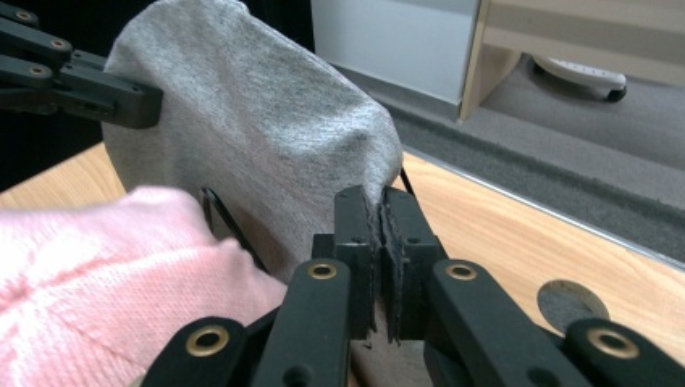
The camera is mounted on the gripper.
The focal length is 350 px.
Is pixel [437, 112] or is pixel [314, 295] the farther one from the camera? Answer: Pixel [437, 112]
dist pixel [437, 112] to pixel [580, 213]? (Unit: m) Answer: 0.658 m
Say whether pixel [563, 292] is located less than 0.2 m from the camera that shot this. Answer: No
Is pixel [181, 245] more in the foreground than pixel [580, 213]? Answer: Yes
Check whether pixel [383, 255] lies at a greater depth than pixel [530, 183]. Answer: No
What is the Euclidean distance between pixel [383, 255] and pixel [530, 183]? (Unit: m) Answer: 1.238 m
